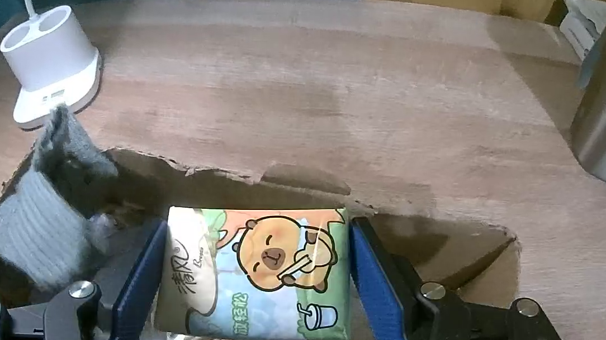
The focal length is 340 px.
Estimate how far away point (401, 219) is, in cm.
12.1
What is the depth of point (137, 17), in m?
0.402
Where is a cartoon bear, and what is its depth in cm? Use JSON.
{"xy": [275, 258], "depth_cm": 10.2}
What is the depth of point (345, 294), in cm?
9.5
